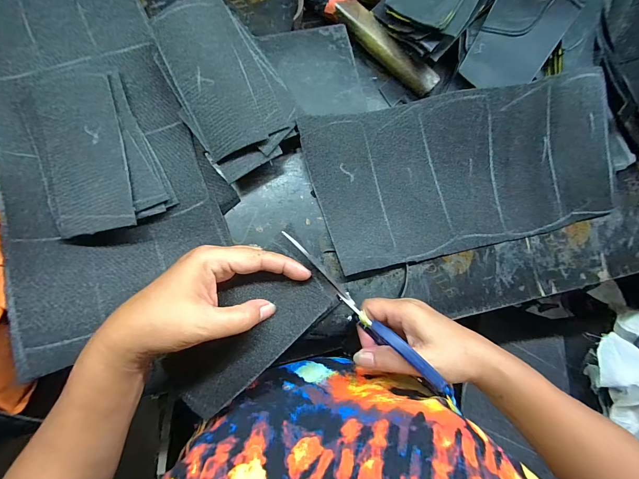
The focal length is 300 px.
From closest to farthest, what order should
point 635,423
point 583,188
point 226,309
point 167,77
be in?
point 226,309
point 167,77
point 583,188
point 635,423

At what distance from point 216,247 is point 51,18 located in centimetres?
37.0

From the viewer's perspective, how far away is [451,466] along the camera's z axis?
18.7 centimetres

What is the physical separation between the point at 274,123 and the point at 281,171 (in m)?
0.06

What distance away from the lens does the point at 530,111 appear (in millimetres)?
347

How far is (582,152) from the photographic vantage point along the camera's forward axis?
366 mm

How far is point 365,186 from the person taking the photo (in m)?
0.37

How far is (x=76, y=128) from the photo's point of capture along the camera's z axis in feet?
1.08

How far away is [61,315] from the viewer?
0.29 metres

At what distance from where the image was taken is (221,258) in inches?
9.20

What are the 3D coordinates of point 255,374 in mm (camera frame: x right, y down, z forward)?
(-54, 116, 261)

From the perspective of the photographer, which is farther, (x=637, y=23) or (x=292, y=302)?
(x=637, y=23)

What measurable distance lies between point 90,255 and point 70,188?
0.234ft

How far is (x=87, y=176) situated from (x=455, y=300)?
434 mm

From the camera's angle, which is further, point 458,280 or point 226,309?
point 458,280

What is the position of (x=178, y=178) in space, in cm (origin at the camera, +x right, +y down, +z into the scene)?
(-16.2, -7.0, 35.2)

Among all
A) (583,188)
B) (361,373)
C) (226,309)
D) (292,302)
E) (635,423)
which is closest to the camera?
(226,309)

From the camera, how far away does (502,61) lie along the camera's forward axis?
34.4 cm

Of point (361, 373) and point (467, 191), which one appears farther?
point (467, 191)

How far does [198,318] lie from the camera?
0.728 feet

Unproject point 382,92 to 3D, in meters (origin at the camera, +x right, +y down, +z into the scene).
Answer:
(0.082, -0.192, 0.388)

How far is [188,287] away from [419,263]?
0.26 m

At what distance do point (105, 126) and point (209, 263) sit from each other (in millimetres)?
231
